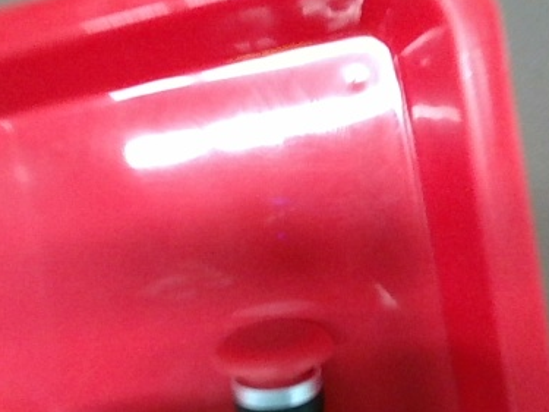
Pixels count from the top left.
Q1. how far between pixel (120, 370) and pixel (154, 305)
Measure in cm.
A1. Approximately 2.8 centimeters

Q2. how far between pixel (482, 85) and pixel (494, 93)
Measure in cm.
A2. Approximately 0.4 centimeters

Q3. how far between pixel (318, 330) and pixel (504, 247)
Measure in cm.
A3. Approximately 6.6 centimeters

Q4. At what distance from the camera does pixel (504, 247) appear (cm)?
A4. Approximately 16.6 centimeters

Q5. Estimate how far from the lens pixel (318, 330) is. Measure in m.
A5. Approximately 0.194 meters

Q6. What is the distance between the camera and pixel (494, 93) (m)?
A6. Approximately 0.164 meters

